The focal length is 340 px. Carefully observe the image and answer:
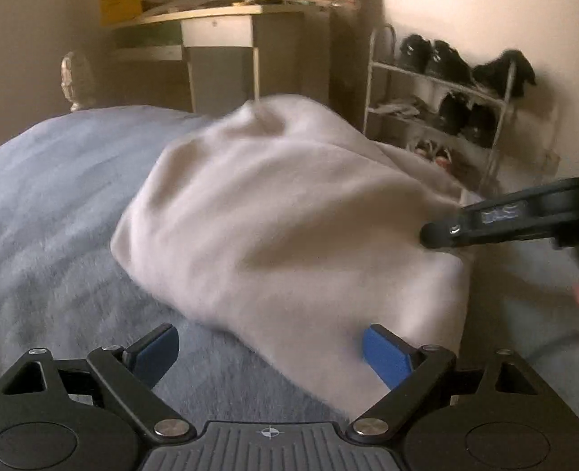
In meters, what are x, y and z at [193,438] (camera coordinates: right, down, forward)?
(-0.020, 0.042, 0.059)

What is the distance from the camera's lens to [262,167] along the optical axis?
0.231m

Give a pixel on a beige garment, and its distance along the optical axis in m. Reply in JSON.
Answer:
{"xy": [291, 234], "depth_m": 0.194}

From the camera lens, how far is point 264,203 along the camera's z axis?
0.208m

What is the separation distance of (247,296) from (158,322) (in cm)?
8.0

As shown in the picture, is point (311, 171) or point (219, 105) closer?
point (311, 171)

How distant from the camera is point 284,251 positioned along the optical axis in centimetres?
18.8

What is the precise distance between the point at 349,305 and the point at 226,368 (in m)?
0.082

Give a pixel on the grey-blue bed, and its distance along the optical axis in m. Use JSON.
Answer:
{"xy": [23, 206], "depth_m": 0.318}

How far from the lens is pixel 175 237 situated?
0.197 m

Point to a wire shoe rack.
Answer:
(435,82)

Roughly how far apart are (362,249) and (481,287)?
12.7 cm

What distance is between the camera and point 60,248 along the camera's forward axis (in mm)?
262

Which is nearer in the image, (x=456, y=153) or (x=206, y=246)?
(x=206, y=246)

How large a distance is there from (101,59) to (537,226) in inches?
60.53

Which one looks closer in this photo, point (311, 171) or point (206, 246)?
point (206, 246)

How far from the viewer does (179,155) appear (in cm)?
24.2

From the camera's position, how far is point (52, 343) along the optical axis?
0.612 feet

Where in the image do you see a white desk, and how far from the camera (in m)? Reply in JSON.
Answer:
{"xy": [220, 30], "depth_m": 0.865}

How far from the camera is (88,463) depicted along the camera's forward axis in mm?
44

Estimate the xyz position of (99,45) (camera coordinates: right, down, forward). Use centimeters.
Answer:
(-78.4, -81.3, 108.9)
